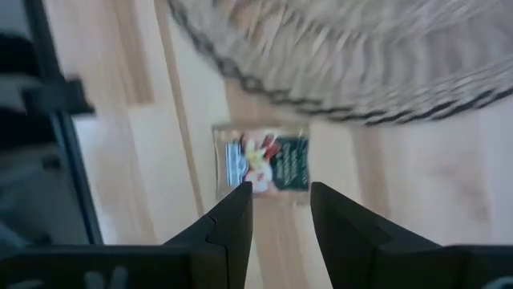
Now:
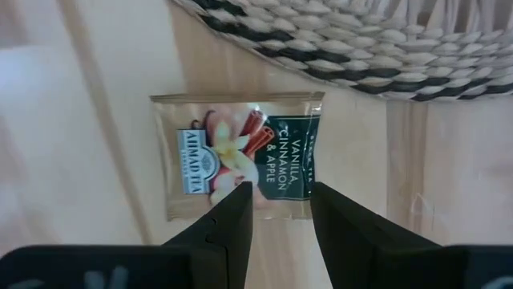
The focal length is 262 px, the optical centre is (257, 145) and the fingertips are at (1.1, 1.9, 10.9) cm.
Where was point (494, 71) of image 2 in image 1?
[411, 106]
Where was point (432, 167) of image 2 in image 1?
[389, 169]
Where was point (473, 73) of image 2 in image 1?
[398, 108]
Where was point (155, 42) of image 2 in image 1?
[215, 97]
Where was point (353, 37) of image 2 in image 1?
[323, 90]
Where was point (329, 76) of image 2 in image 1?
[311, 113]
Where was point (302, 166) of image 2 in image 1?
[298, 168]
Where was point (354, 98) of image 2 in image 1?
[328, 125]
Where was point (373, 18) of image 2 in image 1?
[334, 80]
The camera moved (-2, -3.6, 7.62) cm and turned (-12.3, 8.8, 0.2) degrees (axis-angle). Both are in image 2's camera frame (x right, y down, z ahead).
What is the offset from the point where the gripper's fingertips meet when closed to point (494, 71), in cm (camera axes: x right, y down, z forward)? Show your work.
Match in image 1: (411, 106)
Lens distortion: small
Without the rotation = (411, 106) rotated by (12.3, -8.8, -0.2) degrees = (367, 50)
Disparity in x = 367 - 494 = -127 px
Pixels from centre = 367 - 257 = 110 px
Depth = (focal length * move right - pixels from centre * move ahead) / disparity = (262 * (-2) - 110 * 7.62) / (-127) = (-524 - 838.2) / (-127) = -1362.2 / (-127) = 10.7 cm
Right of the camera = (x - centre x) * depth / focal length = (494 - 257) * 10.7 / 262 = 9.7 cm
Down from the camera = (y - centre y) * depth / focal length = (71 - 145) * 10.7 / 262 = -3.0 cm
Offset = (right, down, depth) - fingertips = (9.7, -3.0, 10.7) - (1.1, 1.9, 10.9) = (8.6, -4.9, -0.2) cm
Would the fingertips close on that exact spot? no
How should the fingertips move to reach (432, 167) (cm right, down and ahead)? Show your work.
Match in image 1: (389, 169)
Lens distortion: small
Without the rotation = (389, 169) rotated by (12.3, -8.8, -0.2) degrees = (342, 112)
Disparity in x = 342 - 432 = -90 px
Pixels from centre = 342 - 257 = 85 px
Depth = (focal length * move right - pixels from centre * move ahead) / disparity = (262 * (-2) - 85 * 7.62) / (-90) = (-524 - 647.7) / (-90) = -1171.7 / (-90) = 13.0 cm
Right of the camera = (x - centre x) * depth / focal length = (432 - 257) * 13.0 / 262 = 8.7 cm
Down from the camera = (y - centre y) * depth / focal length = (167 - 145) * 13.0 / 262 = 1.1 cm
Offset = (right, down, depth) - fingertips = (8.7, 1.1, 13.0) - (1.1, 1.9, 10.9) = (7.6, -0.8, 2.1) cm
Would the fingertips close on that exact spot? no
